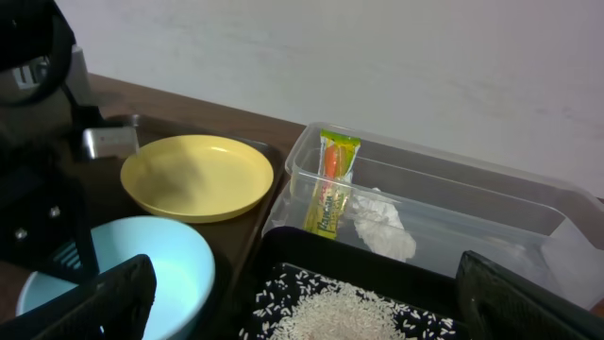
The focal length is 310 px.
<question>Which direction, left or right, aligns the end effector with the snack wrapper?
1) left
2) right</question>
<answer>2</answer>
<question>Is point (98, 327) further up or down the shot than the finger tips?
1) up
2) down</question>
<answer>2</answer>
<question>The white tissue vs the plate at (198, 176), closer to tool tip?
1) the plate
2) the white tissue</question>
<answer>2</answer>
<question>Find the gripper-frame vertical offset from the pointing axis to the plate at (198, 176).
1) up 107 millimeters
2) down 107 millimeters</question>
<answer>2</answer>
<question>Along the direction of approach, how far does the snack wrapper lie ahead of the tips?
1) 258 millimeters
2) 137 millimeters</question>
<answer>1</answer>
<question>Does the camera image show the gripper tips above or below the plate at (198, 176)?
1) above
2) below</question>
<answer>2</answer>
